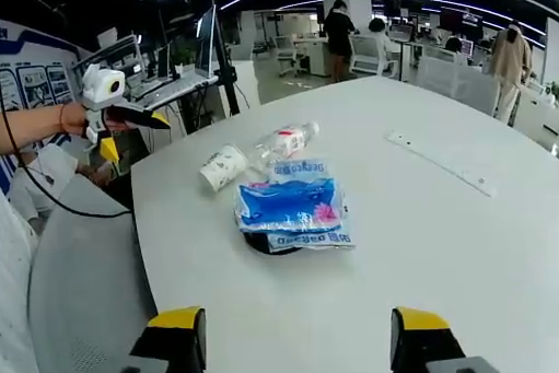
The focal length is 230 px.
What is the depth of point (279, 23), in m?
3.983
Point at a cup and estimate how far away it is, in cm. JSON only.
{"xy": [223, 166], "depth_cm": 40.2}
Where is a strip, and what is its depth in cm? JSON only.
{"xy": [441, 163], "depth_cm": 42.6}
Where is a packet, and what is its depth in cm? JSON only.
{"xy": [290, 210], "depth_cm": 30.2}
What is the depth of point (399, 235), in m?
0.311
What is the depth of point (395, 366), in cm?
7.0
